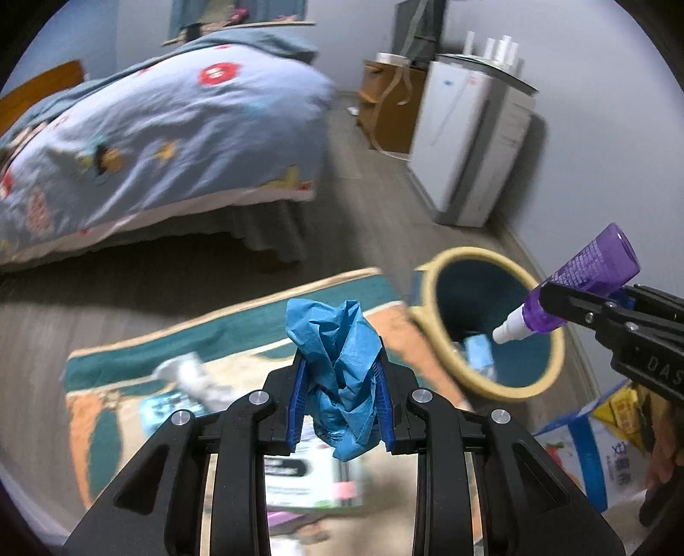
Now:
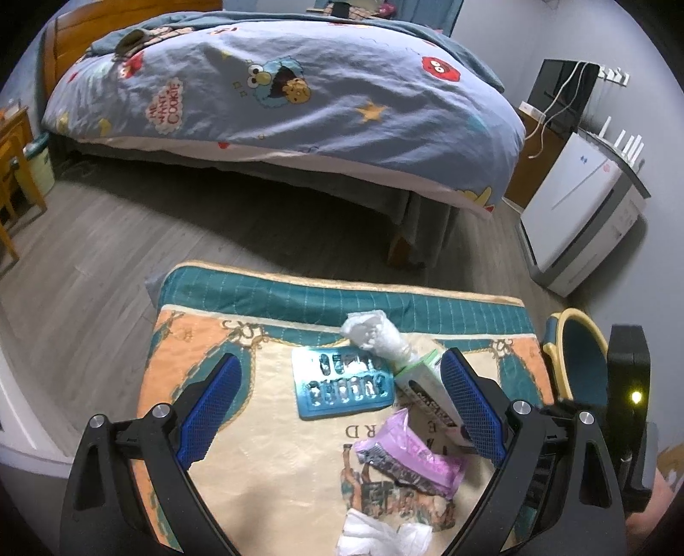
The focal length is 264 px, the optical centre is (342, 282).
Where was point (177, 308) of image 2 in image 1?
[72, 394]
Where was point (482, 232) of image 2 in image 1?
[366, 198]
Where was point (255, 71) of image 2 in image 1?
[80, 158]
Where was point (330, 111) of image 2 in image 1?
[139, 167]
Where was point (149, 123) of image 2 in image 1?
[32, 234]
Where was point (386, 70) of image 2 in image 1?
[170, 103]
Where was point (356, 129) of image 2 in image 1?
[161, 174]
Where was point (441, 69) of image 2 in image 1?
[220, 72]
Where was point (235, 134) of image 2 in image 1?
[88, 218]
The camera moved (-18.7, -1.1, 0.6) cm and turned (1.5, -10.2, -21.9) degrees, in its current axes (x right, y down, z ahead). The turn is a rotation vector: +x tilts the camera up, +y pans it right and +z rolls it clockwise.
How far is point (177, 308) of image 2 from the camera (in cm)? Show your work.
Same point in image 1: (72, 394)
Lens distortion: too large to triangulate
Estimated depth ≈ 24.8 cm
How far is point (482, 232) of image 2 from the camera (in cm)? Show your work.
Same point in image 1: (366, 198)
Lens distortion: too large to triangulate
Estimated depth ≈ 91.2 cm
